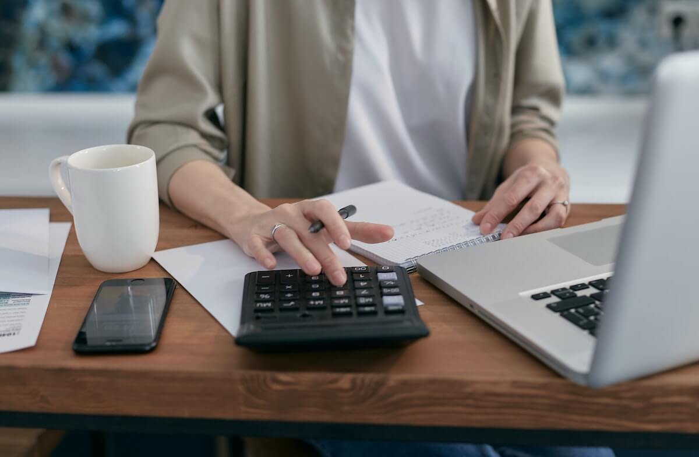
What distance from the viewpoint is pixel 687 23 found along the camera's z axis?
76.5 inches

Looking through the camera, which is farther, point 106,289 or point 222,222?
point 222,222

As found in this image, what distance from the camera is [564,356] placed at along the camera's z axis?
0.50m

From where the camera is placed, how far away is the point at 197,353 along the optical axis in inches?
21.3

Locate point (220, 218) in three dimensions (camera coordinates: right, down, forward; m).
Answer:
(-0.16, -0.01, 0.79)

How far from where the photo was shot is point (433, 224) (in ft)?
2.67

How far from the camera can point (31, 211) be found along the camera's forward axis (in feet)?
2.87

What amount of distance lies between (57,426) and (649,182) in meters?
0.48

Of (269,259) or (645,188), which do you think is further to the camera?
(269,259)

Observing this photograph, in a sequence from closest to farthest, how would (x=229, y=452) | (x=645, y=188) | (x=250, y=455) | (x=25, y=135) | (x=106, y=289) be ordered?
(x=645, y=188) → (x=106, y=289) → (x=250, y=455) → (x=229, y=452) → (x=25, y=135)

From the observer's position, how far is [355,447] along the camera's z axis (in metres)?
0.69

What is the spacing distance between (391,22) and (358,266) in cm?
65

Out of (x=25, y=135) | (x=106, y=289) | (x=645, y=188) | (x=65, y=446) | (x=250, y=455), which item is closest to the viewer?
(x=645, y=188)

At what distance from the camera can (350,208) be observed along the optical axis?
711 millimetres

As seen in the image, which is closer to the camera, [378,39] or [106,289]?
[106,289]

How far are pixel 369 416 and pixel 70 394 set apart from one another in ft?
0.78

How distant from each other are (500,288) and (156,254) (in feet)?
1.25

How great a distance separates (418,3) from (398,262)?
0.63 meters

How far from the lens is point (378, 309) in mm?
549

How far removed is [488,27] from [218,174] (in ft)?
1.83

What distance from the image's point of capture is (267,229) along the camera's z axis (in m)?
0.70

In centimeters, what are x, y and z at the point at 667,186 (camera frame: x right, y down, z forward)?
(19, -3, 39)

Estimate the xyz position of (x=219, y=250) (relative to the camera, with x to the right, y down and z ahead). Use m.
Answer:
(-0.15, 0.03, 0.75)
